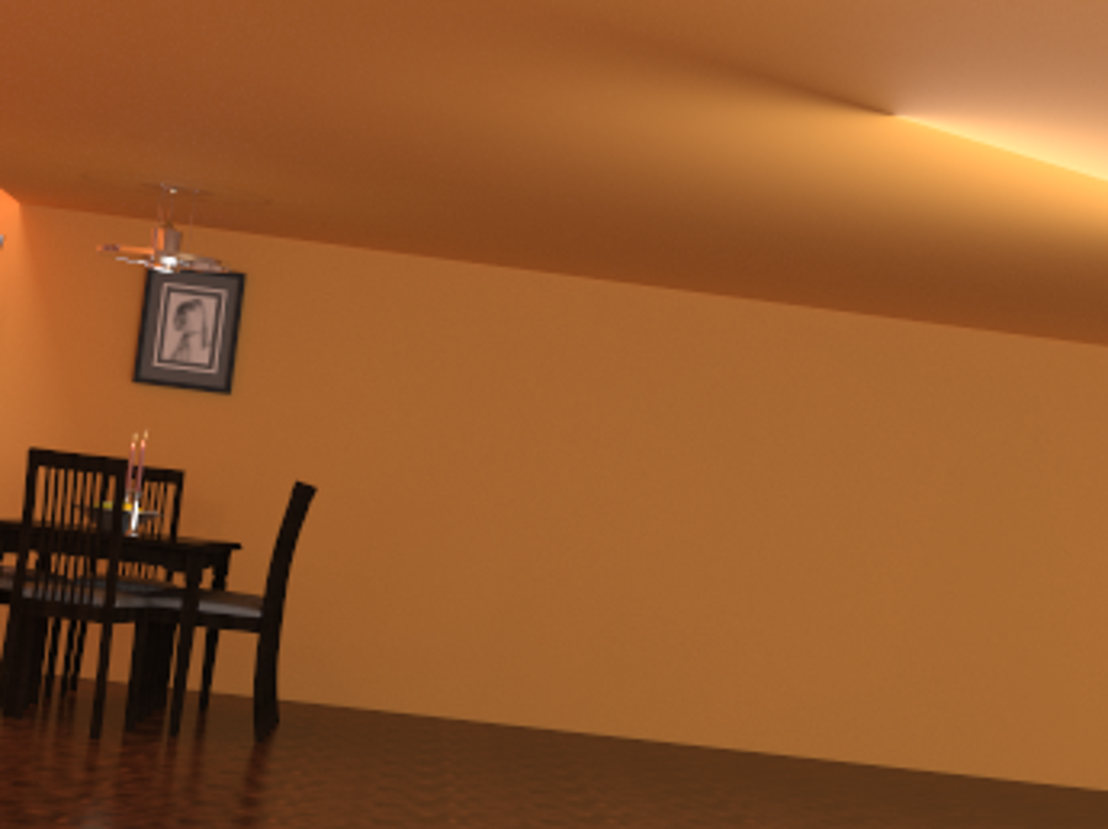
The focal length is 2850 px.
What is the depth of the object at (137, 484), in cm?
872.2
